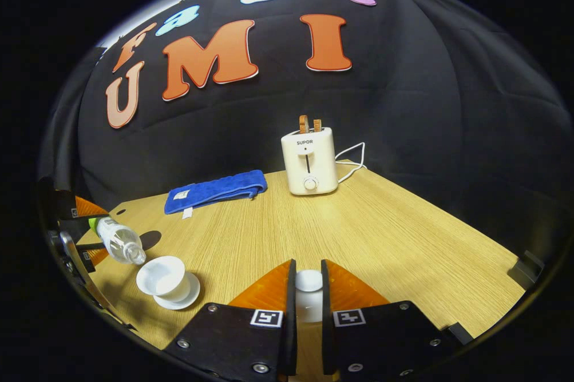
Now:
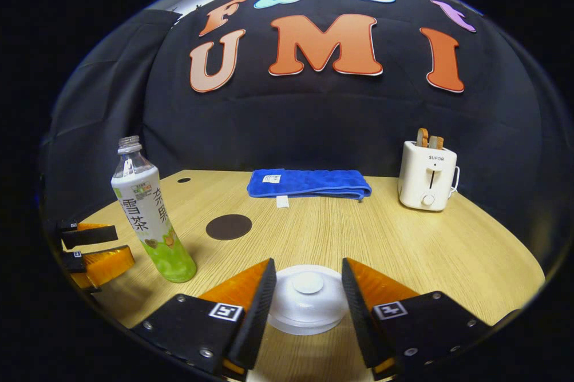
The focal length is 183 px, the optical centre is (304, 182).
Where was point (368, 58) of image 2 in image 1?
[244, 62]
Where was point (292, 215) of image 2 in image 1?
[191, 223]
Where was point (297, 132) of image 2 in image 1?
[195, 147]
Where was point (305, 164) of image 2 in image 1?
[210, 175]
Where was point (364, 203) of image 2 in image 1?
[256, 200]
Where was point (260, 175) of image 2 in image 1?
[173, 194]
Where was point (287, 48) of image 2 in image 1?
[174, 72]
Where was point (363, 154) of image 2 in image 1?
[257, 154]
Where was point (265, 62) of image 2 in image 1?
[160, 89]
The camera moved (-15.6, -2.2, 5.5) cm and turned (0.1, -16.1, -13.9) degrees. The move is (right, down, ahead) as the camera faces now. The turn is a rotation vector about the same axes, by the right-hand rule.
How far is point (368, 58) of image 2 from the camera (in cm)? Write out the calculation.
Same point in image 1: (244, 62)
Lens distortion: too large to triangulate
Estimated depth ≈ 43.0 cm
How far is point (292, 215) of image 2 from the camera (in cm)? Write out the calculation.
Same point in image 1: (191, 223)
Lens distortion: too large to triangulate
Estimated depth ≈ 38.5 cm
